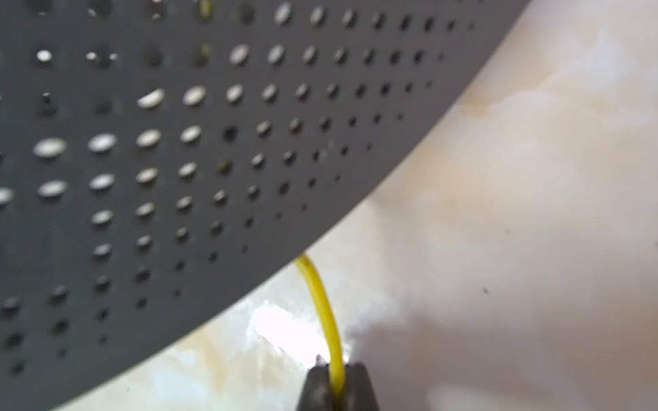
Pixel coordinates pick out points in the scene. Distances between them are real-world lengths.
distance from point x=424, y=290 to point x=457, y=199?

2.0 centimetres.

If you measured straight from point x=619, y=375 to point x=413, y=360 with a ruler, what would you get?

3.8 centimetres.

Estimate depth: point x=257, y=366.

12.1 centimetres.

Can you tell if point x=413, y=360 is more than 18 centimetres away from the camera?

No.

